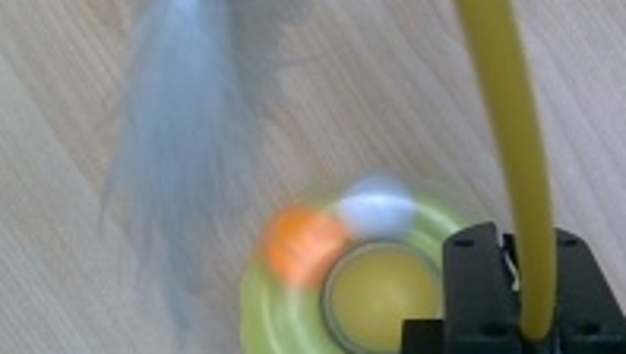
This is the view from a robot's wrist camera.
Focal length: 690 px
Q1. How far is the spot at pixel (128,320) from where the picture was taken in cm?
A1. About 26.8 cm.

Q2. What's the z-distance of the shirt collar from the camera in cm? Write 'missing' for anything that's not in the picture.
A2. missing

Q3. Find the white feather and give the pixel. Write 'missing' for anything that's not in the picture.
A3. (175,118)

